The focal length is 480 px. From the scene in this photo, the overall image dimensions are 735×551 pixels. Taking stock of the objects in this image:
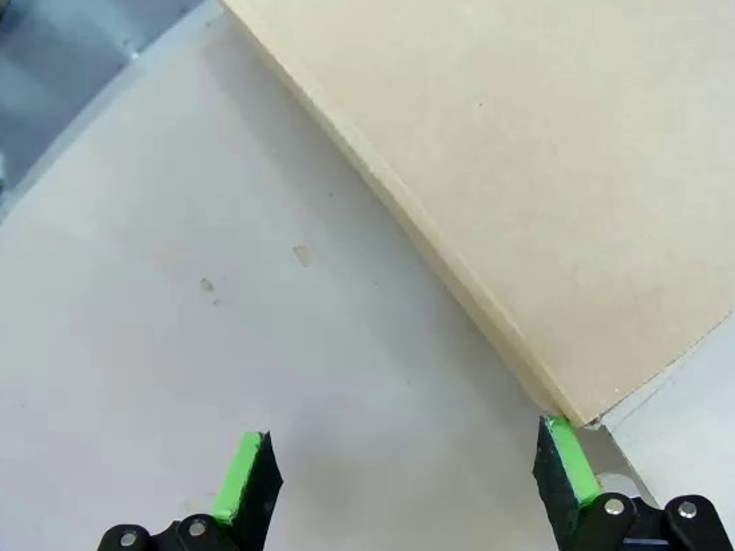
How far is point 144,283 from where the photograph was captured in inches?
10.94

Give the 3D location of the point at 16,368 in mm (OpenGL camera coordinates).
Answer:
(-266, -69, -293)

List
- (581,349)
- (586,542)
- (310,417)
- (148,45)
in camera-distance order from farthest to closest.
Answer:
1. (148,45)
2. (310,417)
3. (581,349)
4. (586,542)

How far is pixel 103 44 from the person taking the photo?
1.364 m

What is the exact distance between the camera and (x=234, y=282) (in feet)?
0.870

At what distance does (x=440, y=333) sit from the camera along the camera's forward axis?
9.40 inches

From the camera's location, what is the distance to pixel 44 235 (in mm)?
304

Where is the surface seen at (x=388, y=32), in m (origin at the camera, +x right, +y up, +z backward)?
(0.007, 0.082, -0.148)

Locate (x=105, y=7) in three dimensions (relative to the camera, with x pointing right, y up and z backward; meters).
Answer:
(-0.953, 0.989, -1.388)

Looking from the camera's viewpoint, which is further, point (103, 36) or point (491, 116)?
point (103, 36)

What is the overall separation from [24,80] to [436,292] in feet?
6.464

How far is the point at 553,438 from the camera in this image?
120mm

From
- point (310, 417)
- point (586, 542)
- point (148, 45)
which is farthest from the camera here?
point (148, 45)

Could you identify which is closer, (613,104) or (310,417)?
(613,104)

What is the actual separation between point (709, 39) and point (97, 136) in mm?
369

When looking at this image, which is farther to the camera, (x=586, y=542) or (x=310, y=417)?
(x=310, y=417)

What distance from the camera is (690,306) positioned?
0.118 m

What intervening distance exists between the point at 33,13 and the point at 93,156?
77.34 inches

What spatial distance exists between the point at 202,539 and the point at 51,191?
32.9 cm

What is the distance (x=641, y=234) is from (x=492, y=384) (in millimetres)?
126

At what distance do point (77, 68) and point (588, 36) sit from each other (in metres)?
1.780

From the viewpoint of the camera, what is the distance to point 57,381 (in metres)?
0.282

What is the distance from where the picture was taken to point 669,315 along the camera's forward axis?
0.119 m
